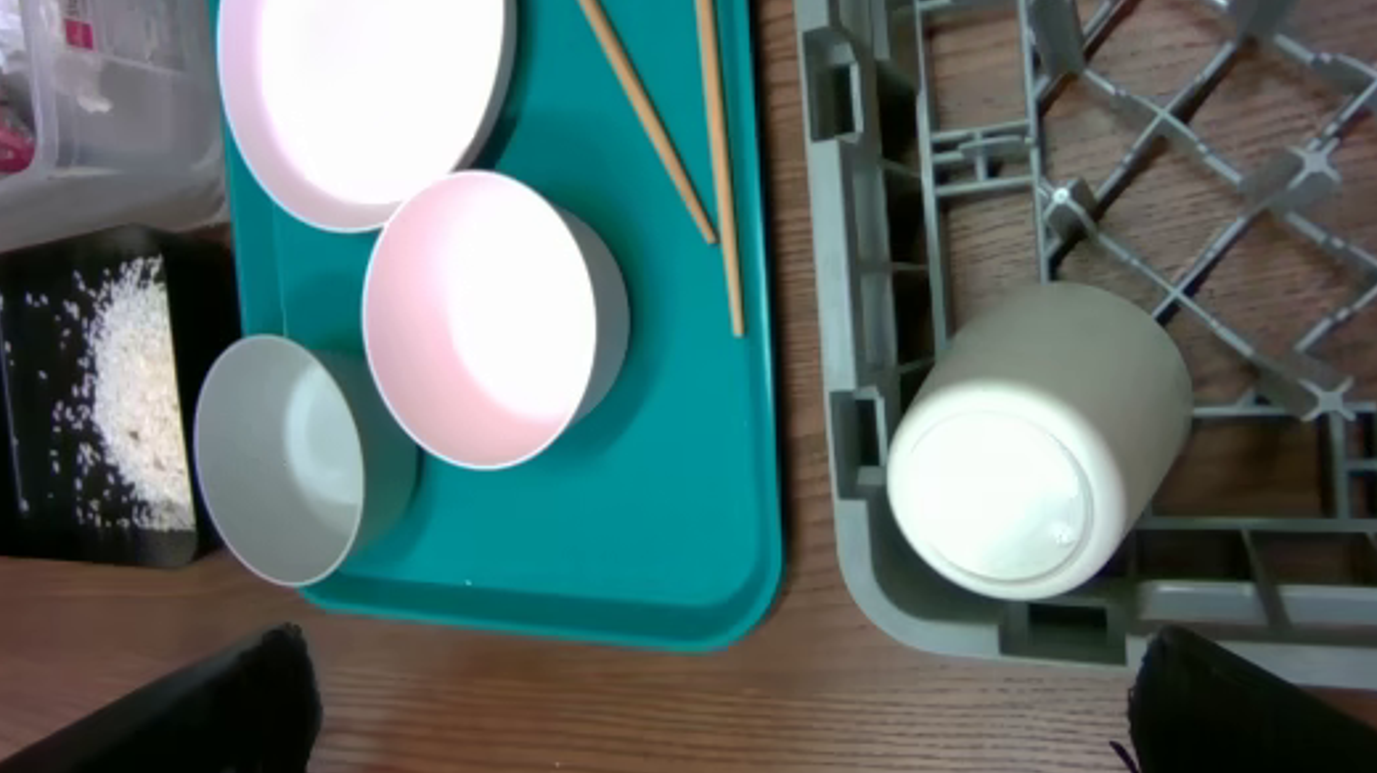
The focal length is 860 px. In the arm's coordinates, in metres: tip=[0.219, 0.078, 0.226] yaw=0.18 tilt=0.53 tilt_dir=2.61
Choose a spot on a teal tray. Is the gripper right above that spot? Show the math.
Teal tray: at (607, 544)
Where the gripper would land: (931, 462)
Gap right in the picture ≈ -0.163 m
Gap up in the picture ≈ -0.074 m
Picture right, in the arm's axes = (cos(yaw), sin(yaw)) = (cos(0.18), sin(0.18)) = (0.984, 0.179)
Picture up, in the arm's axes = (-sin(yaw), cos(yaw)) = (-0.179, 0.984)
Move = gap right × picture right + gap up × picture up = -0.163 × (0.984, 0.179) + (-0.074) × (-0.179, 0.984) = (-0.147, -0.102) m
New position = tip + move = (0.219, 0.078) + (-0.147, -0.102) = (0.072, -0.024) m
Distance to move = √((-0.147)² + (-0.102)²) = 0.179 m
Lined up (within 0.02 m)? 0.179 ≥ 0.02, so no
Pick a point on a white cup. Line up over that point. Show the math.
White cup: at (1042, 427)
Where the gripper would land: (931, 462)
Gap right in the picture ≈ 0.024 m
Gap up in the picture ≈ 0.010 m
Picture right, in the arm's axes = (cos(yaw), sin(yaw)) = (cos(0.18), sin(0.18)) = (0.984, 0.179)
Picture up, in the arm's axes = (-sin(yaw), cos(yaw)) = (-0.179, 0.984)
Move = gap right × picture right + gap up × picture up = 0.024 × (0.984, 0.179) + 0.010 × (-0.179, 0.984) = (0.022, 0.014) m
New position = tip + move = (0.219, 0.078) + (0.022, 0.014) = (0.241, 0.092) m
Distance to move = √(0.022² + 0.014²) = 0.026 m
Lined up to begin with (within 0.02 m)? 0.026 ≥ 0.02, so no
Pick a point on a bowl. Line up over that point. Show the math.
Bowl: at (496, 297)
Where the gripper would land: (931, 462)
Gap right in the picture ≈ -0.214 m
Gap up in the picture ≈ 0.035 m
Picture right, in the arm's axes = (cos(yaw), sin(yaw)) = (cos(0.18), sin(0.18)) = (0.984, 0.179)
Picture up, in the arm's axes = (-sin(yaw), cos(yaw)) = (-0.179, 0.984)
Move = gap right × picture right + gap up × picture up = -0.214 × (0.984, 0.179) + 0.035 × (-0.179, 0.984) = (-0.217, -0.004) m
New position = tip + move = (0.219, 0.078) + (-0.217, -0.004) = (0.002, 0.074) m
Distance to move = √((-0.217)² + (-0.004)²) = 0.217 m
Lined up to begin with (within 0.02 m)? 0.217 ≥ 0.02, so no
